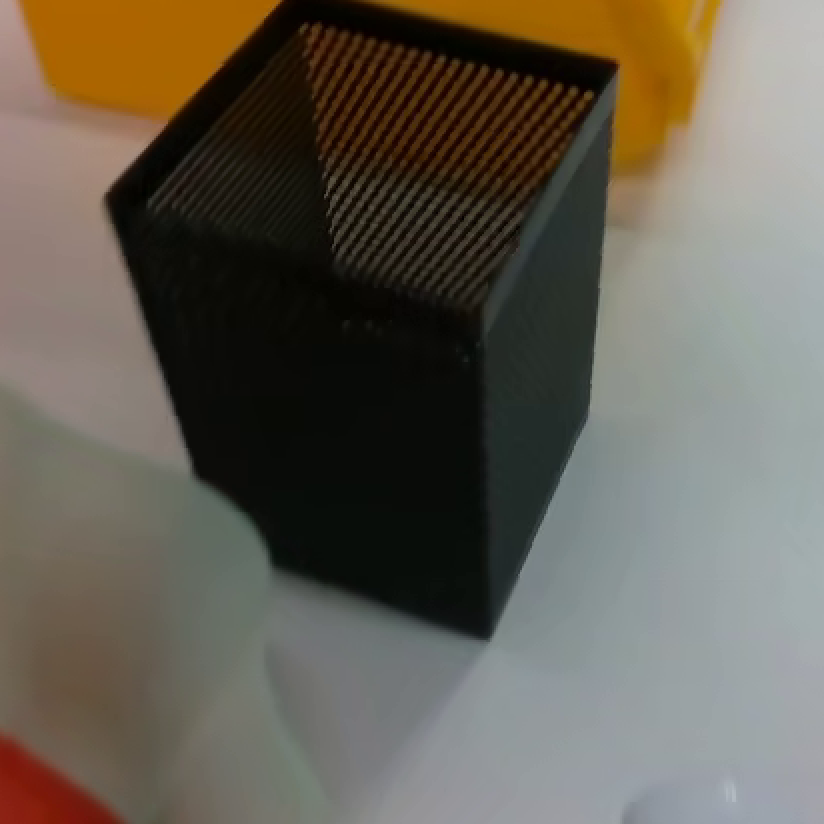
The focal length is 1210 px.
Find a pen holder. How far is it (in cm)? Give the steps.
Location: (363, 227)
Edges: (286, 566), (415, 19)
Apparent span = √((415 - 286)² + (566 - 19)²) = 562 px
Physical span ≈ 12.7 cm
Distance from the camera = focal length × physical span / apparent span = 1210 × 12.7 / 562 = 27.3 cm
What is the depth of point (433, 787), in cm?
25.7
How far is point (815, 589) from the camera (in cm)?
28.7
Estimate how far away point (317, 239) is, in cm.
28.9
